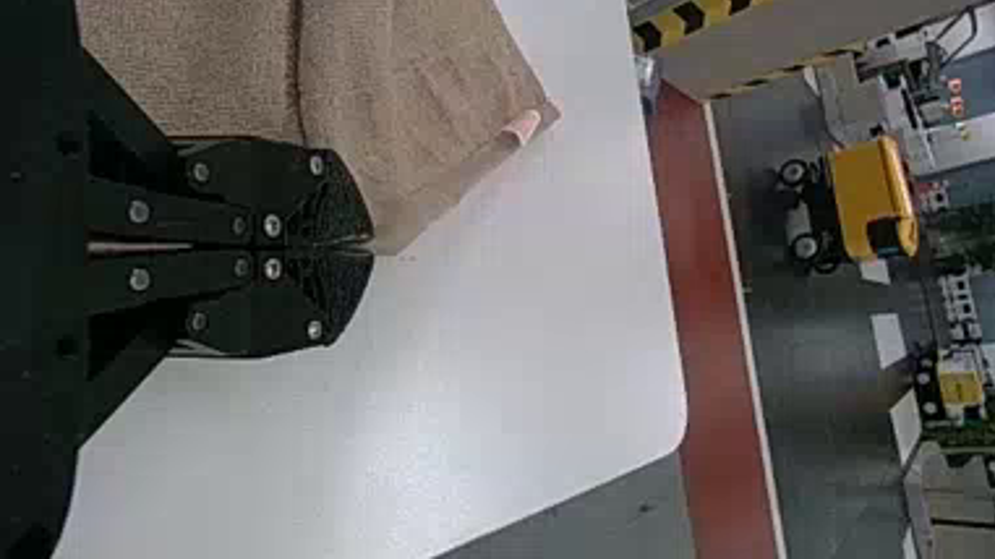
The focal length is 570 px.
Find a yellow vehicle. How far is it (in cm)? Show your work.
Location: (852, 215)
Edges: (836, 151), (858, 259)
Size in pixels = sqrt((858 - 836)^2 + (259 - 151)^2) = 110 px
Actual size ≈ 72.2 cm
Distance = focal length * actual size / size in pixels = 570 * 72.2 / 110 = 374.1 cm
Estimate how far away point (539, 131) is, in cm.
37.3
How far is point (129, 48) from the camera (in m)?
0.195
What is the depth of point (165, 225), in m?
0.128
